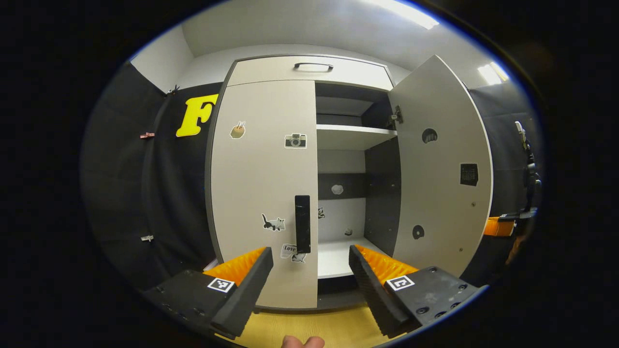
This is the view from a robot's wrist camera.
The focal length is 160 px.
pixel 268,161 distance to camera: 13 in.
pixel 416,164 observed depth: 12 in.
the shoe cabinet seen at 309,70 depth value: 13 in.
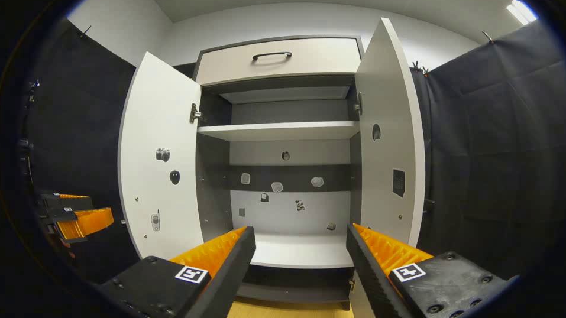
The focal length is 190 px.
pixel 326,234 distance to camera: 13 in.
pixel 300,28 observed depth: 24 in.
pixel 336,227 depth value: 13 in.
